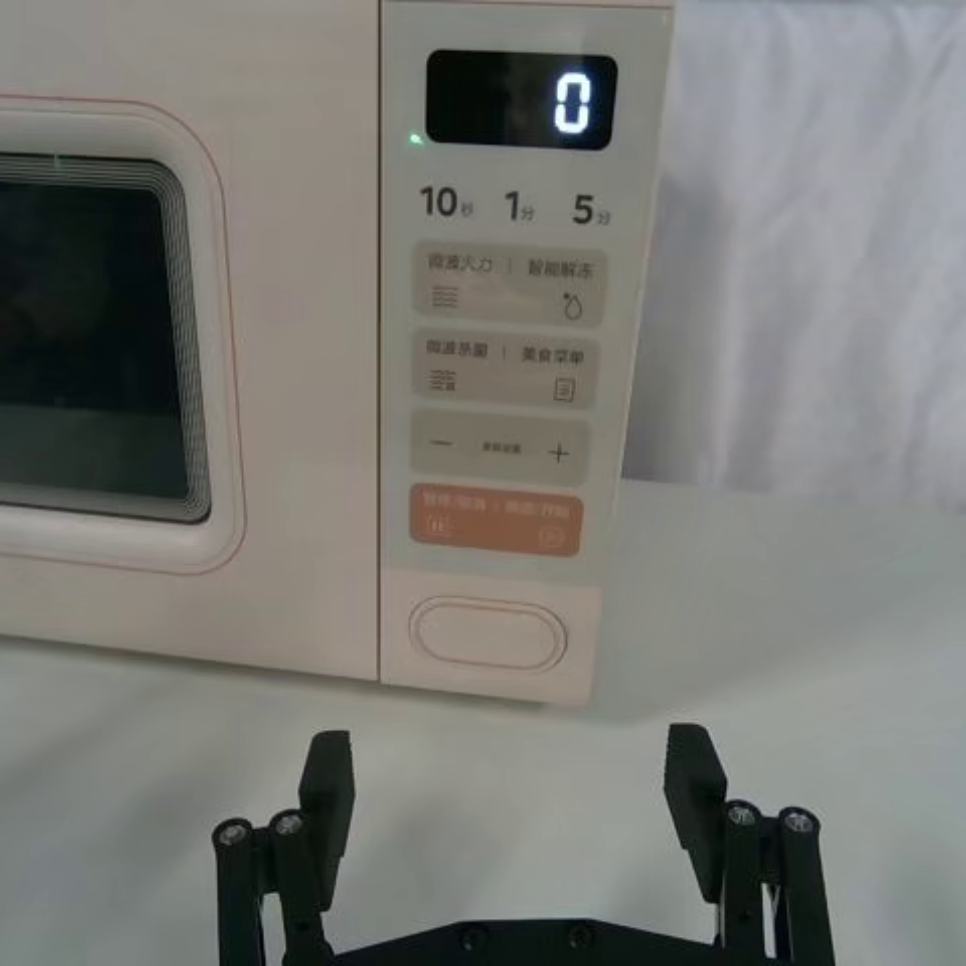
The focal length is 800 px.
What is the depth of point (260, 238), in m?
0.24
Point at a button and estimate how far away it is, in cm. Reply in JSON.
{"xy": [488, 634], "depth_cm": 29.0}
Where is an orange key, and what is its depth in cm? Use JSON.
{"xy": [494, 520], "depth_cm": 27.1}
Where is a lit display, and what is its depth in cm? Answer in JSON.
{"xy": [518, 97], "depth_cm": 22.0}
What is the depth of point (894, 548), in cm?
46.5
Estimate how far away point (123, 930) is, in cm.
22.1
